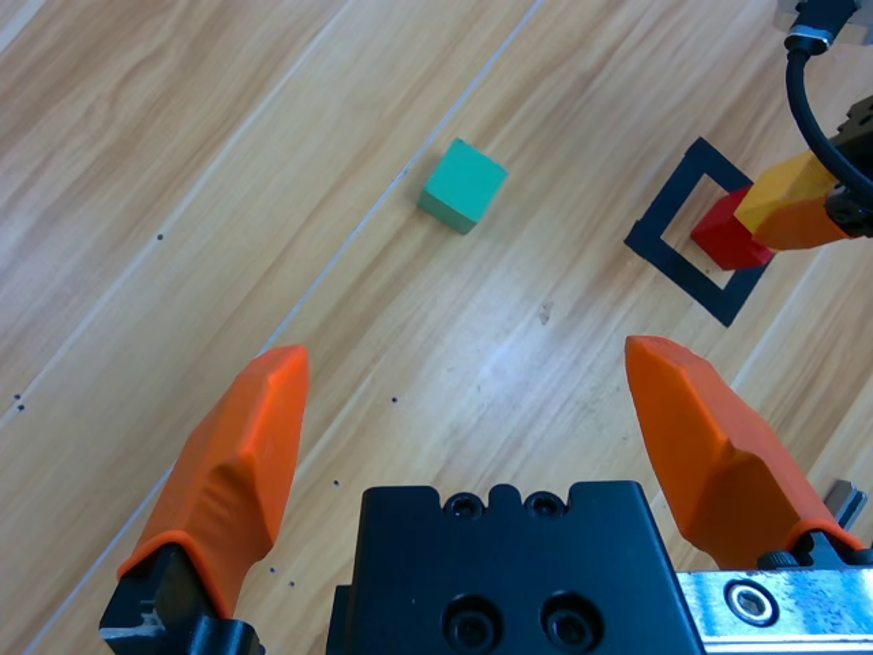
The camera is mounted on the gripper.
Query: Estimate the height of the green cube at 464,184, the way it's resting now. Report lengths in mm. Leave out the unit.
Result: 41
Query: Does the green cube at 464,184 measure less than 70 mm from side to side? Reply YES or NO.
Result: YES.
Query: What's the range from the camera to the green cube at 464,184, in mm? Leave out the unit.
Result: 333
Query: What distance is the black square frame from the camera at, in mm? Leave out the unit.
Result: 391
